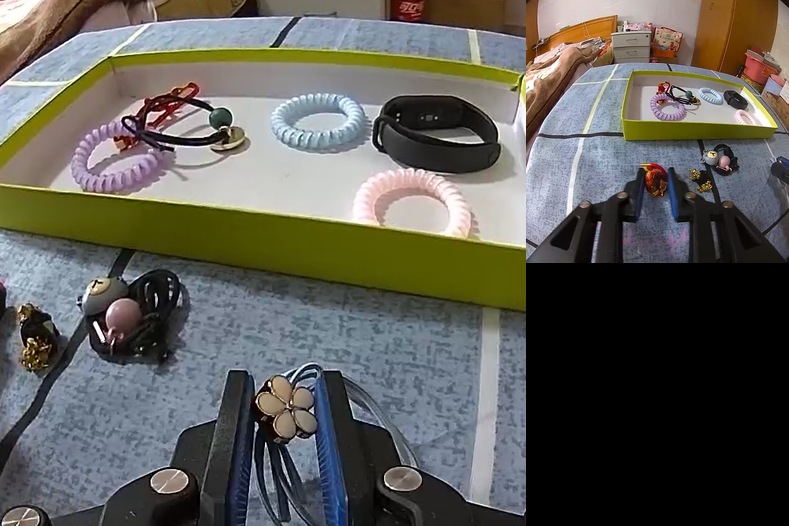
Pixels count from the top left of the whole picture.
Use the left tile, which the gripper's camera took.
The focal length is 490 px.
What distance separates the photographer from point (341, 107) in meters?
0.269

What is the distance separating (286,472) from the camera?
0.363 ft

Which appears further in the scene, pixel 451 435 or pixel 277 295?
pixel 277 295

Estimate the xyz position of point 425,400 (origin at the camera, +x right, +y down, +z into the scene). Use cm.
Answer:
(5.3, 4.5, 14.8)

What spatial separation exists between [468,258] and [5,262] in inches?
8.30

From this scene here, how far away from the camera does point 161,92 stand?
317mm

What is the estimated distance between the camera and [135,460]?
0.145 meters

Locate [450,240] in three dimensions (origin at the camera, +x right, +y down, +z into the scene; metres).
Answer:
(0.061, -0.007, 0.151)

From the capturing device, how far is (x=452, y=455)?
13.3 cm

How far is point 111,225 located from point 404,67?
184 mm

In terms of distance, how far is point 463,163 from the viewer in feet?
0.704

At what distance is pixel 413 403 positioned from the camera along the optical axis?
0.147 metres

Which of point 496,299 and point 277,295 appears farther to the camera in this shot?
point 277,295

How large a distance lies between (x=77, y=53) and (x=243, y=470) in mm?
448

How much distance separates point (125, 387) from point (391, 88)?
0.217m

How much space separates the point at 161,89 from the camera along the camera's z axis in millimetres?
316

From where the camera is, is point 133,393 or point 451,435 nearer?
point 451,435
